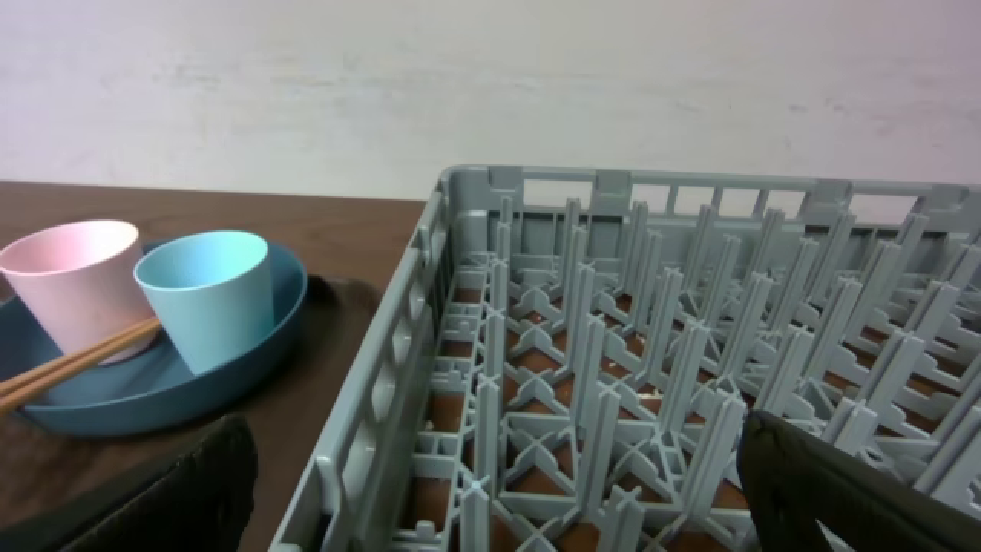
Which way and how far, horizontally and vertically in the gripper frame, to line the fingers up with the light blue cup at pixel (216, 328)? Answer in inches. left by 6.5 inches, down by 3.3 inches
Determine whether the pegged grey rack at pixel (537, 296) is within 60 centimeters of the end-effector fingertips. yes
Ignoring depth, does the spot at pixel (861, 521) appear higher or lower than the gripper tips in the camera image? lower
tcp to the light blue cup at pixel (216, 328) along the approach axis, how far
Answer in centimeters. about 18.6 centimeters
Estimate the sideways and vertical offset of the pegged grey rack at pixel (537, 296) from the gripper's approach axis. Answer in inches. right by 1.6 inches, down by 4.5 inches
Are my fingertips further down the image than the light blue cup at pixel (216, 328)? yes
